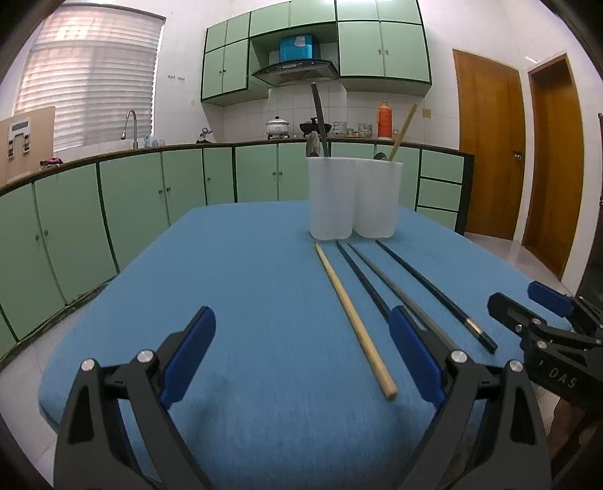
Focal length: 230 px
[request] Depth estimate for the surface at (243, 269), please. Tell me briefly.
[reply] Around 26.1 cm.
[request] i need the depth for the white holder near (349, 198)
Answer in a sentence.
[reply] The depth is 33.5 cm.
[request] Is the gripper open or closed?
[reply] The gripper is open.
[request] closest to cam between the surface at (332, 96) and the surface at (396, 198)? Tell me briefly.
[reply] The surface at (396, 198), it seems.
[request] What's the as-the-crow-flies distance from the surface at (263, 108) to the white holder near (349, 198)? Tell me briefly.
[reply] Around 260.4 cm, point to point.
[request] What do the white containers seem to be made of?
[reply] White plastic
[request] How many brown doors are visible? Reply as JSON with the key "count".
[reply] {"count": 2}
